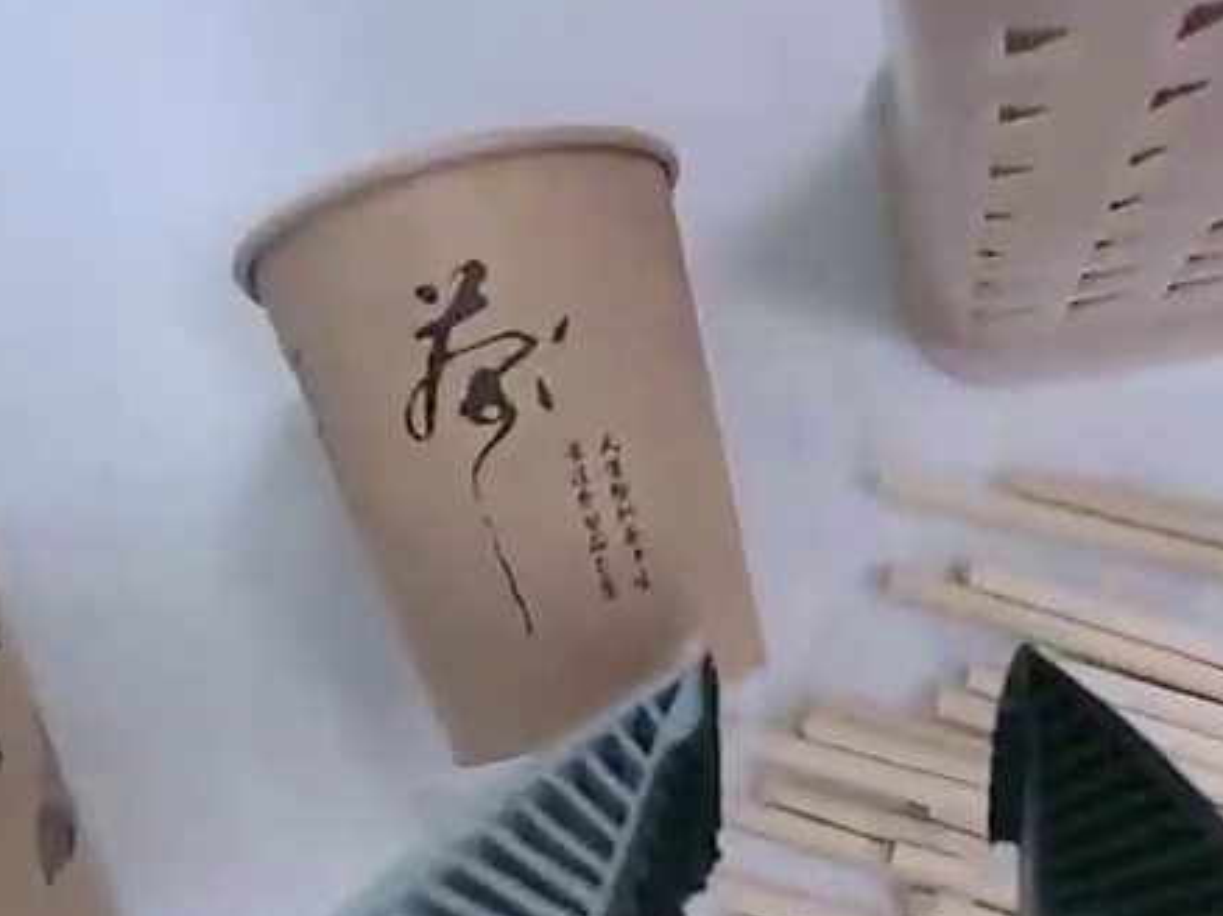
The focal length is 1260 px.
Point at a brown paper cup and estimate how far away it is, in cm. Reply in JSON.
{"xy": [481, 305], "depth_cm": 17.4}
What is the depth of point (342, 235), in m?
0.174
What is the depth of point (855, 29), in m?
0.250
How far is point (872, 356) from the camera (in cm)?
24.1
